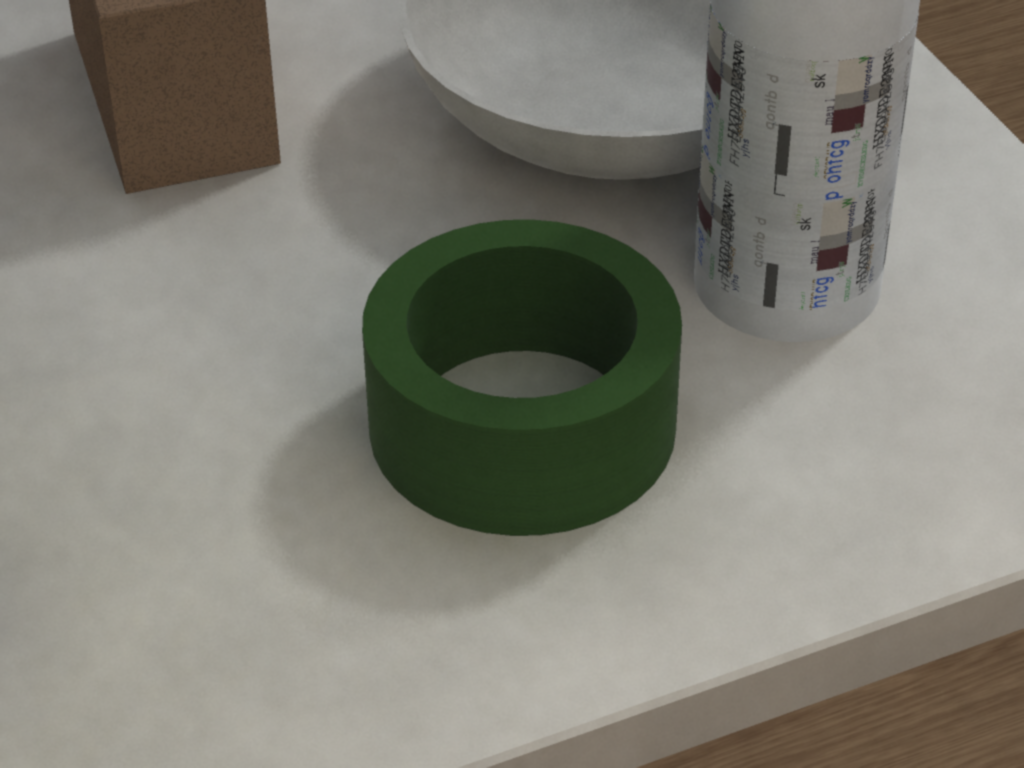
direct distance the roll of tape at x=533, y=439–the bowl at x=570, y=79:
25 cm
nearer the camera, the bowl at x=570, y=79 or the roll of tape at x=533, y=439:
the roll of tape
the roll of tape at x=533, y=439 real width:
10 cm
